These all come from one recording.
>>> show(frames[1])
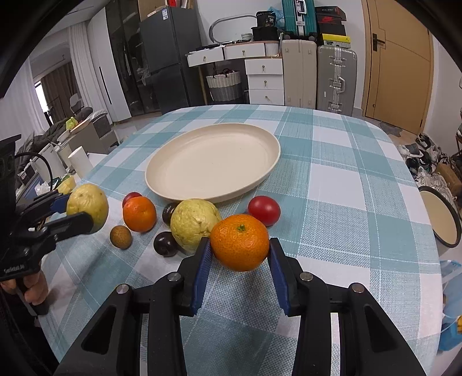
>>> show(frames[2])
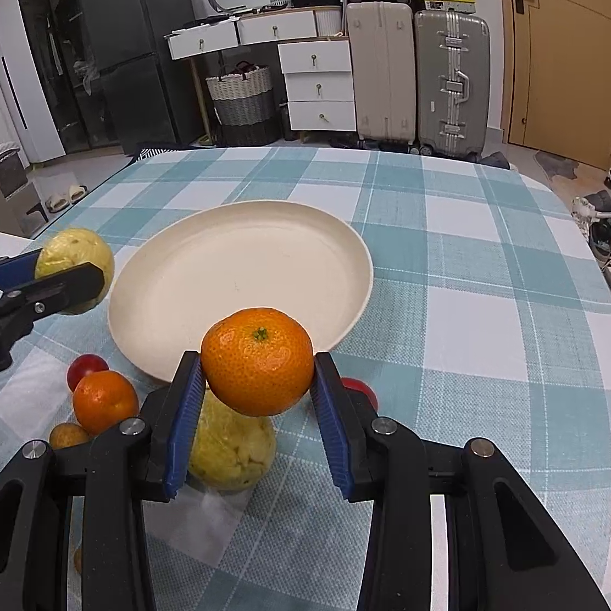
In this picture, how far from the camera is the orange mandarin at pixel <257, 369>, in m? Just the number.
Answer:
0.103
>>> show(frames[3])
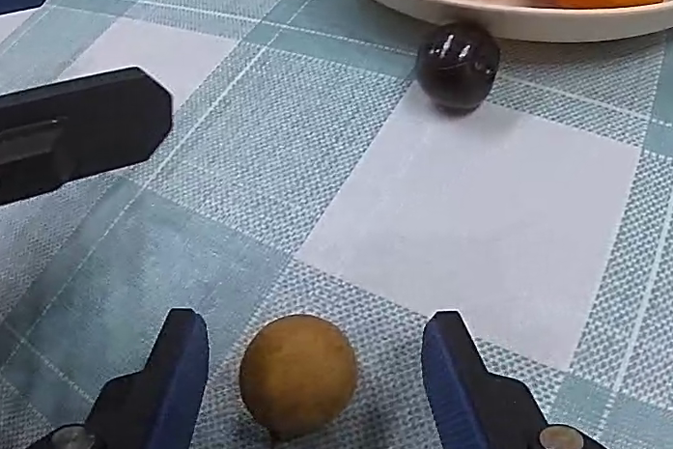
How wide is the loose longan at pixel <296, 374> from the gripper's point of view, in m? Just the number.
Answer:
0.026
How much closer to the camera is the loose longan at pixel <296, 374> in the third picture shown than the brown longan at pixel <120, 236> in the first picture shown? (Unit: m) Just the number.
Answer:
0.042
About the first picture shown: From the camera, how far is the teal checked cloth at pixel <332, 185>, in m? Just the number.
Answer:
0.203
